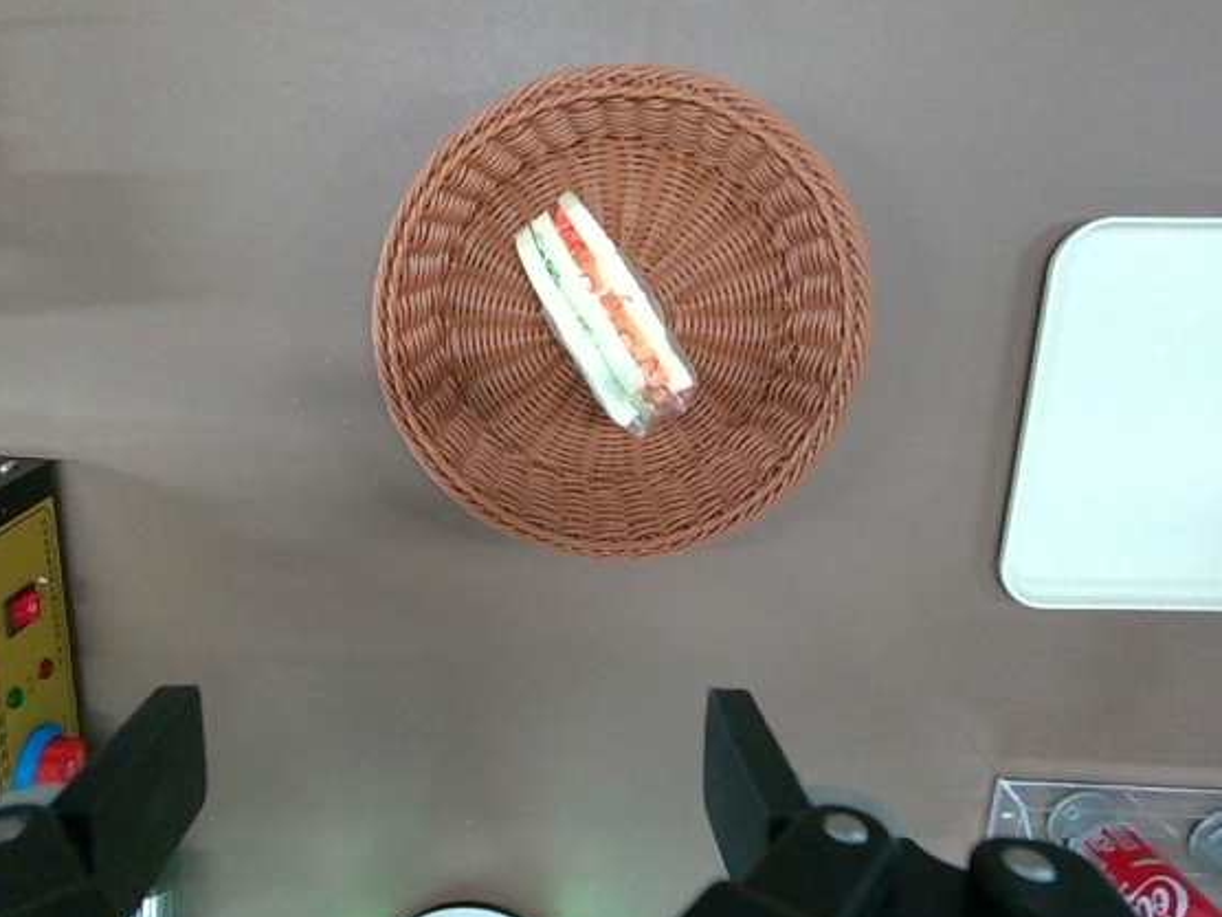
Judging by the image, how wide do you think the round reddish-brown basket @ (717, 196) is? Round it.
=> 11in.
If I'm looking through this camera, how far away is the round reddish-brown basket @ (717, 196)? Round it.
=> 21in.
